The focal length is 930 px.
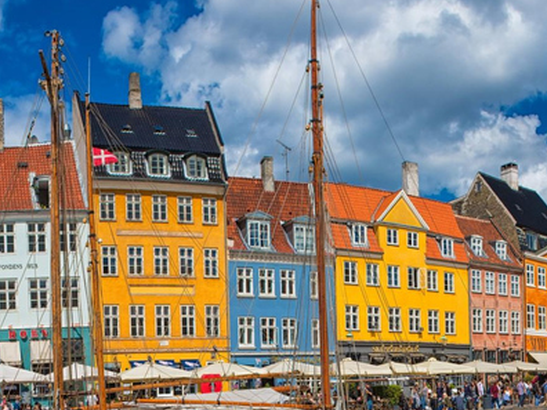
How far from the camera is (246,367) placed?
139 ft

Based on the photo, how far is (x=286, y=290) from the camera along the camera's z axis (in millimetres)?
58524

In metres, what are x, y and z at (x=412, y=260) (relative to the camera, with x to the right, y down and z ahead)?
(9.64, 3.83, 63.76)

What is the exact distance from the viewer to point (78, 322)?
174ft

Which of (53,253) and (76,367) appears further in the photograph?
(76,367)

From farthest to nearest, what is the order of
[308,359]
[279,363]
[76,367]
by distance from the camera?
[308,359]
[279,363]
[76,367]

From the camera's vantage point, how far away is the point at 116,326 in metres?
53.1

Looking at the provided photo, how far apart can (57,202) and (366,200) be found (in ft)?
110

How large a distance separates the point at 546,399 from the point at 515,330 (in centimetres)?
1523

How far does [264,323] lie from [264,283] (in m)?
2.49

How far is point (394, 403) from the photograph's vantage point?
153ft

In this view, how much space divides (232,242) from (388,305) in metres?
12.0

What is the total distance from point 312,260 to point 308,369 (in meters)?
15.1

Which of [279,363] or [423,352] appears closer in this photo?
[279,363]

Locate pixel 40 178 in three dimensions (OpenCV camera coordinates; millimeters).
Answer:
(-13240, -1460, 54077)

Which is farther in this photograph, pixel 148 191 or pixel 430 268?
pixel 430 268

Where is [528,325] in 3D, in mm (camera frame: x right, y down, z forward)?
(20295, 9554, 72325)

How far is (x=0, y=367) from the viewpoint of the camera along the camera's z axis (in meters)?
38.9

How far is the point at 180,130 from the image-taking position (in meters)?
57.9

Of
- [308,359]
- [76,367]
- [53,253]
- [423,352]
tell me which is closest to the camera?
[53,253]

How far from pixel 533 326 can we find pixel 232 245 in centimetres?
2878

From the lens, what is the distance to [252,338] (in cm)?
5679

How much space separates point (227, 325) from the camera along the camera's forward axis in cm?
5578
